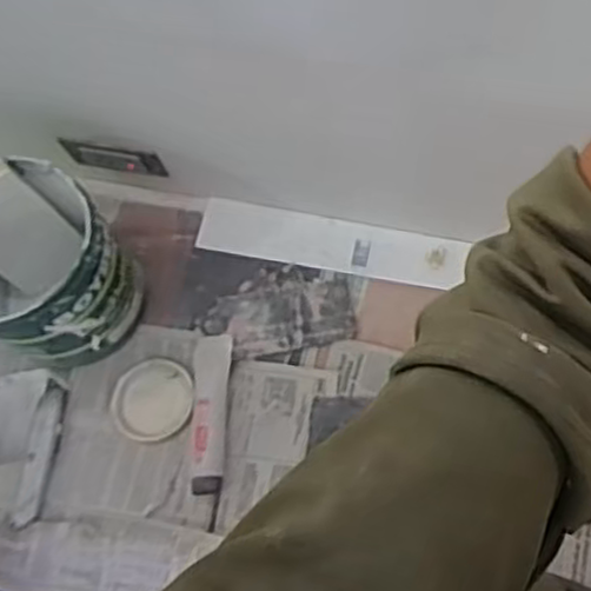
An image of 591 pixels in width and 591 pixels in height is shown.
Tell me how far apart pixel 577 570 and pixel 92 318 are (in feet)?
1.895

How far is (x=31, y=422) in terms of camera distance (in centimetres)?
99.9

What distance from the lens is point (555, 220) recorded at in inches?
9.74

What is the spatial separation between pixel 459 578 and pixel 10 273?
2.669 feet

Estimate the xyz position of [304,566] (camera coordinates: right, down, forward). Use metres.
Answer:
(0.004, 0.068, 0.225)

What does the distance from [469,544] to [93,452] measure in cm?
81.0

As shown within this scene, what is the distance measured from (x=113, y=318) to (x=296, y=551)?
2.492 feet

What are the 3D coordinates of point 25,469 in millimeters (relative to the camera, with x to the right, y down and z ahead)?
(-276, 177, 976)

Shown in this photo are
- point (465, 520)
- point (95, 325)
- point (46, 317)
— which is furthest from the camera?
point (95, 325)

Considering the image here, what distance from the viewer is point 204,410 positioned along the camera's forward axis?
0.975 meters

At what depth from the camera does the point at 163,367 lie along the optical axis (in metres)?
1.008

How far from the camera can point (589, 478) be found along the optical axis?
258mm

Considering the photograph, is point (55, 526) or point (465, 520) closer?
point (465, 520)

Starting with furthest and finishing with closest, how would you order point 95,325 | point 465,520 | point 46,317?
point 95,325
point 46,317
point 465,520

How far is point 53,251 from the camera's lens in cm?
99.5

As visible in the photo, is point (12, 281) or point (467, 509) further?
point (12, 281)

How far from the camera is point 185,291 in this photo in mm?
1035

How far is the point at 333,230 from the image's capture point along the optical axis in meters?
1.042

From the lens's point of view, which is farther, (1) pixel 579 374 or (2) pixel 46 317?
(2) pixel 46 317

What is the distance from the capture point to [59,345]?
92.4cm

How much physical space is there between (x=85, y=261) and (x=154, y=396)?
0.214m

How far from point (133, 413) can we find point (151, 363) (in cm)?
5.8

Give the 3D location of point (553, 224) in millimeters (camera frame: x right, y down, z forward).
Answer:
(80, -22, 247)
